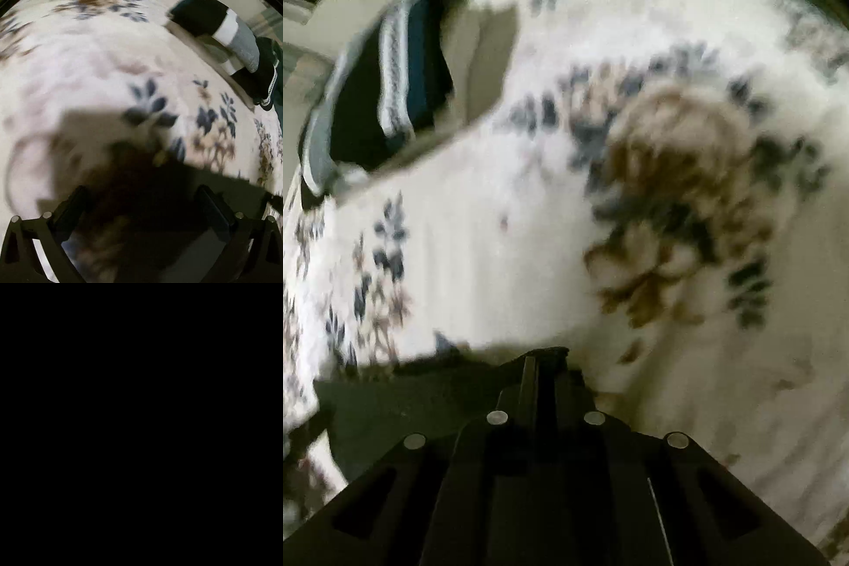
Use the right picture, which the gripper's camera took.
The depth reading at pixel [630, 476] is 5.6 centimetres.
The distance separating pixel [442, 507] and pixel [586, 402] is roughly 6.2 centimetres.
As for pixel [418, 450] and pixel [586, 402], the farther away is pixel [586, 402].
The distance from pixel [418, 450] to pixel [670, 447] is 7.5 centimetres.
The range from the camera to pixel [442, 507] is 4.1 centimetres.
